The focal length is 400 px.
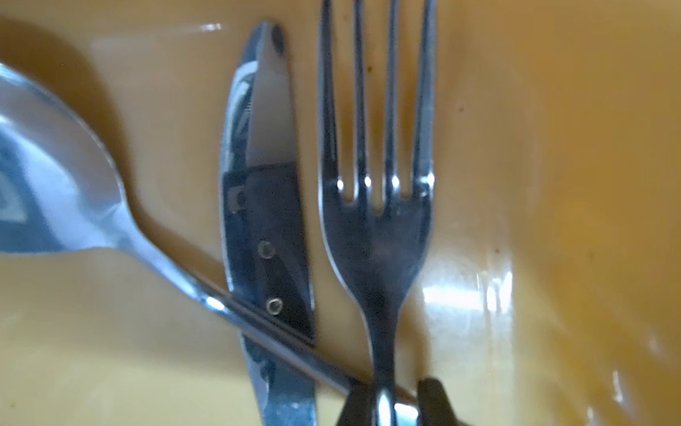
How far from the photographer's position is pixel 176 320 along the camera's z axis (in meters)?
0.10

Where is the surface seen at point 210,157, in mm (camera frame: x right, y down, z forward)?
(-23, -10, 78)

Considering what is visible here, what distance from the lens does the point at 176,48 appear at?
69mm

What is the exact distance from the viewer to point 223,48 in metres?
0.07

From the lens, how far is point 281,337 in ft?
0.30

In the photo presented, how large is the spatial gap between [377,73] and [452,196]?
2.7 cm

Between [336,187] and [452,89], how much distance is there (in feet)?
0.09

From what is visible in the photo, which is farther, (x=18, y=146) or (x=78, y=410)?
(x=78, y=410)

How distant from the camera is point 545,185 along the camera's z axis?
7.9 cm

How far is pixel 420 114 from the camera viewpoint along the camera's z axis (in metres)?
0.07

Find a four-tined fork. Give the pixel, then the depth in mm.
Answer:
(379,222), 80 mm

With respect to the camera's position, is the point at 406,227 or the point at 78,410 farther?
the point at 78,410

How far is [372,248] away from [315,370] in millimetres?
31

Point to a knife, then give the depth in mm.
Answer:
[266, 222], 82 mm

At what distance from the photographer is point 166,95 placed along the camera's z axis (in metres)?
0.07

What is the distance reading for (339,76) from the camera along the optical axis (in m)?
0.07

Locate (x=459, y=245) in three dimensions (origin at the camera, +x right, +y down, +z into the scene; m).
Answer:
(0.025, 0.006, 0.084)

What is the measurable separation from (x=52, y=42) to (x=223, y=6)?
0.03 meters
